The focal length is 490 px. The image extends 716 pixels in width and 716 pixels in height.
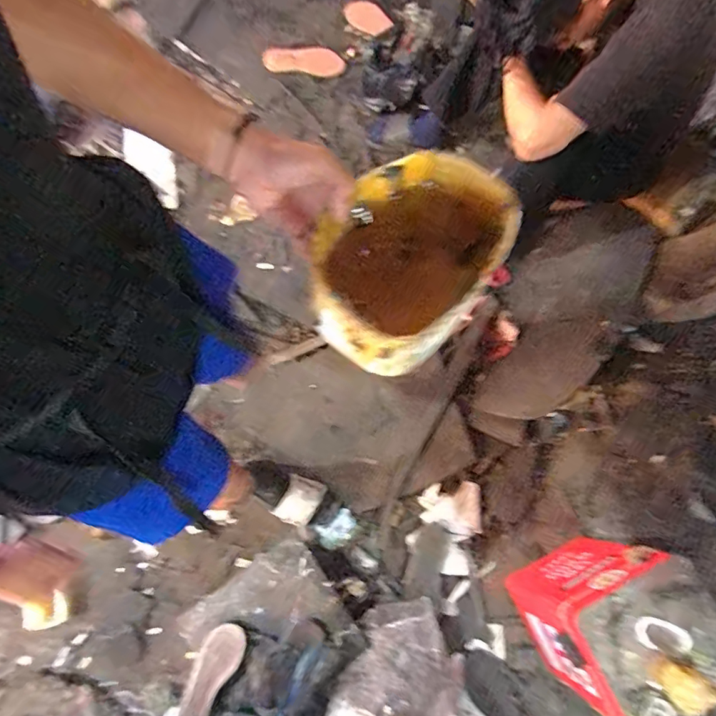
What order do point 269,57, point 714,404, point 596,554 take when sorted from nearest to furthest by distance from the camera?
point 596,554, point 714,404, point 269,57

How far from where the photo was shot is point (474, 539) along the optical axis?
1.14 m

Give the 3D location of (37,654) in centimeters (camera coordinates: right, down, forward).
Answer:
(-70.3, 65.5, 107.3)

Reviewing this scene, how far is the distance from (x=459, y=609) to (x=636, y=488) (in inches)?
20.60

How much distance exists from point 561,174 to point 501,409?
0.62 m

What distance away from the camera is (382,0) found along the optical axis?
1512mm

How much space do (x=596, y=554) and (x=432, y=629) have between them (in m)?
0.39

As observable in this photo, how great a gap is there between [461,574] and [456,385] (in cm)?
46.2

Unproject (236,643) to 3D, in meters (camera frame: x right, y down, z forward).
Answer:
(-0.268, 0.635, 1.059)

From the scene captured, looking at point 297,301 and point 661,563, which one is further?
point 297,301

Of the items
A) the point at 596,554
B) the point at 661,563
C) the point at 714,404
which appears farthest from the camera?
the point at 714,404

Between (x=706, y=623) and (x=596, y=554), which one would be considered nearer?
(x=706, y=623)

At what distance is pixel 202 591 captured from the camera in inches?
43.42

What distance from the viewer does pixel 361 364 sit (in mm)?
433

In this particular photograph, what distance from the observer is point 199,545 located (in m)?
1.16

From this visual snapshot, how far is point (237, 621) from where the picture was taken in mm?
1072

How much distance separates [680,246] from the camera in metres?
1.17

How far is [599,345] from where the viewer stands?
122.9 cm

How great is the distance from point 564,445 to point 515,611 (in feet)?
1.36

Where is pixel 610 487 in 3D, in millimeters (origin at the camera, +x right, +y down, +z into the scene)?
(622, 320, 1145)

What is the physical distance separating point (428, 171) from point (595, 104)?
85.6 cm

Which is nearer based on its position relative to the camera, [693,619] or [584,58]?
[693,619]

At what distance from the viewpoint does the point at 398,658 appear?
986mm
